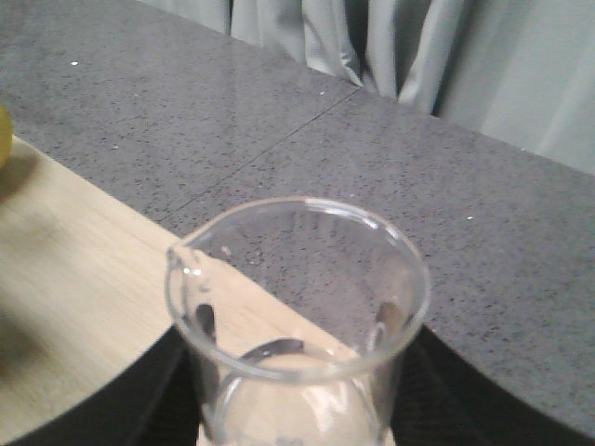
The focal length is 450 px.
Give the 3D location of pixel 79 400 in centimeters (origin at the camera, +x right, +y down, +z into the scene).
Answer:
(-9.9, 8.4, 20.4)

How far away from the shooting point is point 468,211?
374 millimetres

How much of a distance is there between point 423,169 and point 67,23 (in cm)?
47.5

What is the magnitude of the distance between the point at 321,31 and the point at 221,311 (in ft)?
1.595

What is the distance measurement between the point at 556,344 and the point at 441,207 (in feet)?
0.436

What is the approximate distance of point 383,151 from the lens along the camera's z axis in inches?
16.93

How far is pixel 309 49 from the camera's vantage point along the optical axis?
0.563 metres

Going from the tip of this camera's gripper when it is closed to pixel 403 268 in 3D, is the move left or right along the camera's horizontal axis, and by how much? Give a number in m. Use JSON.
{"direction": "right", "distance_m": 0.020}

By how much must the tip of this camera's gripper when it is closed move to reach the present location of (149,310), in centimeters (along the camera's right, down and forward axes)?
(-8.2, 2.0, 12.7)

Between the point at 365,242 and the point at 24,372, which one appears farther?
the point at 24,372

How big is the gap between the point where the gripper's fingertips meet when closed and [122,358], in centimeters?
14.2

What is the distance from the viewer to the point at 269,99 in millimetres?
483

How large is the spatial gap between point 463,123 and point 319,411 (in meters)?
0.494

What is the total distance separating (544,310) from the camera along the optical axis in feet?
0.988

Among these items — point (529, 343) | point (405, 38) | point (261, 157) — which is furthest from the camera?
point (405, 38)

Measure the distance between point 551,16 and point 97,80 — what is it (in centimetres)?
44.5

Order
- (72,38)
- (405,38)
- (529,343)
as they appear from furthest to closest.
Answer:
(72,38) > (405,38) > (529,343)

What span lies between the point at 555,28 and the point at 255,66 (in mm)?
313

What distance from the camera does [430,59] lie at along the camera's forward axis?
1.524ft

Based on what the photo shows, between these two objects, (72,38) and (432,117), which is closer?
(432,117)

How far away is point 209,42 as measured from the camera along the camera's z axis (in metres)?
0.580

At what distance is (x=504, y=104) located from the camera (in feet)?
1.587

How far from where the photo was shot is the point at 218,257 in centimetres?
8.5

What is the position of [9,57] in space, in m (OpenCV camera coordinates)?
(-0.309, -0.165, 0.486)

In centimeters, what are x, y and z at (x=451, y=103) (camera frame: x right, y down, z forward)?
(16.7, -12.2, 50.8)

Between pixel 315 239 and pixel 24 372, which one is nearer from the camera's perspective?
pixel 315 239

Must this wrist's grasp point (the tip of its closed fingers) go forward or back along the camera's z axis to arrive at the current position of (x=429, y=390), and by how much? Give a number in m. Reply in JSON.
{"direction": "back", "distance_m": 0.037}
